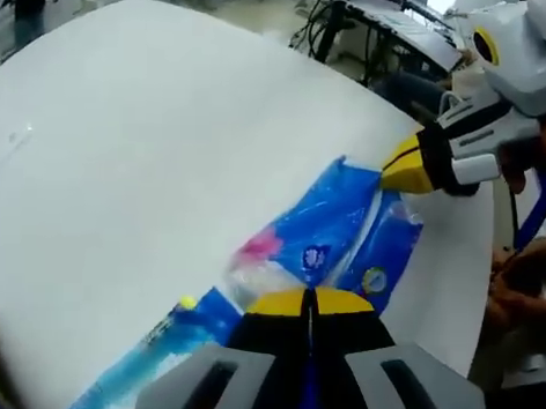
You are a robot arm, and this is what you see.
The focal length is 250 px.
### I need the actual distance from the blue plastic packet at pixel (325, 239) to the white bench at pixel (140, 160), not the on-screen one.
Around 185 millimetres, point to point.

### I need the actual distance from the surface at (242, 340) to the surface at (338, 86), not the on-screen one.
Around 367 millimetres, point to point.

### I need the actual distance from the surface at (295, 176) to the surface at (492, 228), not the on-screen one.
Around 289 millimetres, point to point.

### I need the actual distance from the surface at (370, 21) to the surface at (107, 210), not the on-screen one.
Around 481 millimetres, point to point.

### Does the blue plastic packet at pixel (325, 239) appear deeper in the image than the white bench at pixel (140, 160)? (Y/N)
N

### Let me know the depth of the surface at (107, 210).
It's 178 millimetres away.

